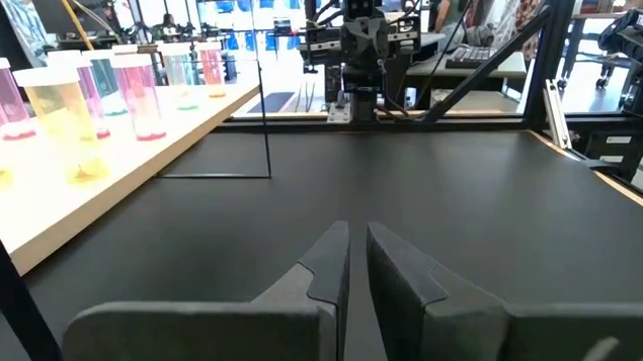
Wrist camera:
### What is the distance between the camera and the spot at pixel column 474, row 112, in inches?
Around 30.8in.

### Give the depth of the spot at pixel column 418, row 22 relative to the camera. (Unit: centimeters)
Around 53.3cm.

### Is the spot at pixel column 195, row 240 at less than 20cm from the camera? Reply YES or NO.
NO.

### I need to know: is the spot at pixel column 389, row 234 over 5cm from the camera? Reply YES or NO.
YES.

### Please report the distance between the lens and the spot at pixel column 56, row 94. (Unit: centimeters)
Around 17.8cm.

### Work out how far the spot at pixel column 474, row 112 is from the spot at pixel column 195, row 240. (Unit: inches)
Around 27.2in.

